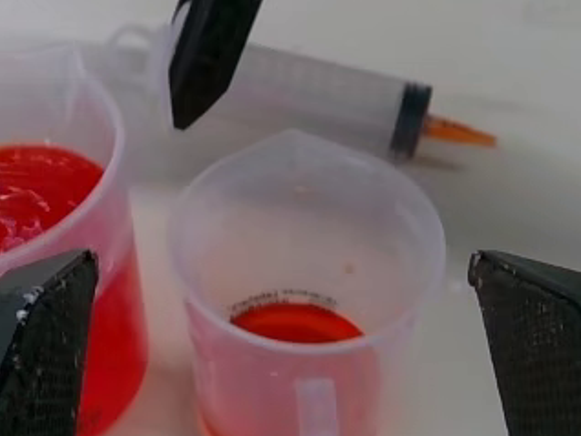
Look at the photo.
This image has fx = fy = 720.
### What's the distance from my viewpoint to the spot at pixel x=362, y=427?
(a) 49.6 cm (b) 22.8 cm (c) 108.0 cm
b

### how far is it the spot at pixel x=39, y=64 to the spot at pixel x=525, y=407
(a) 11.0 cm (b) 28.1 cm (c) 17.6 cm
c

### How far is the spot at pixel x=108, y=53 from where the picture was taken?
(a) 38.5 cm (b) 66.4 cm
a

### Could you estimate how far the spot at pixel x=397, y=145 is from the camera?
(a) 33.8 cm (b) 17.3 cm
a

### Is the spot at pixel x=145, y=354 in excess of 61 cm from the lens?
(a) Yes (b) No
b

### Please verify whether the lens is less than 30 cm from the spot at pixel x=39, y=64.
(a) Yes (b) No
a

